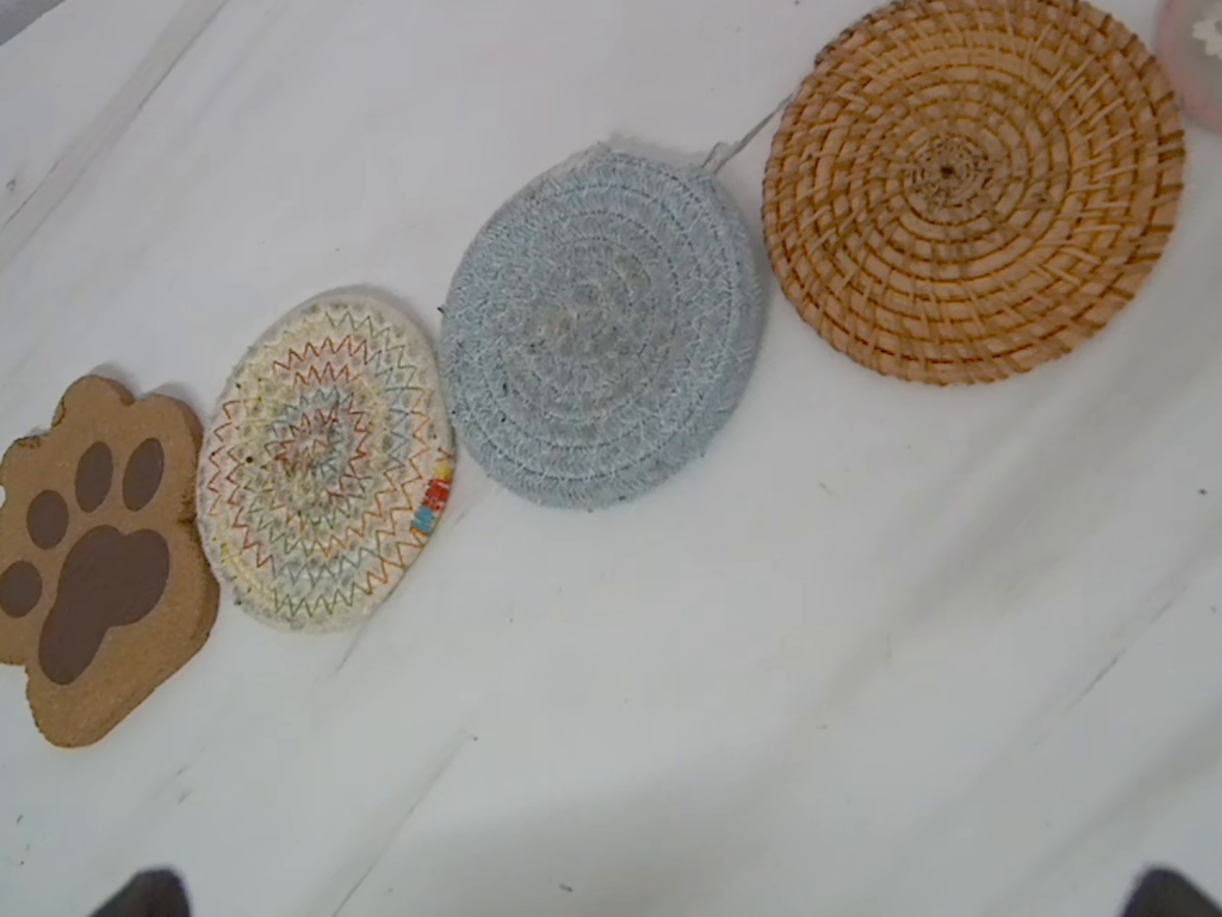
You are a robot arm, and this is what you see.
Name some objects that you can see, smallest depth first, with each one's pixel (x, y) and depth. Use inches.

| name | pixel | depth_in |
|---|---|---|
| blue woven coaster | [604, 324] | 11.2 |
| multicolored woven coaster | [327, 463] | 12.4 |

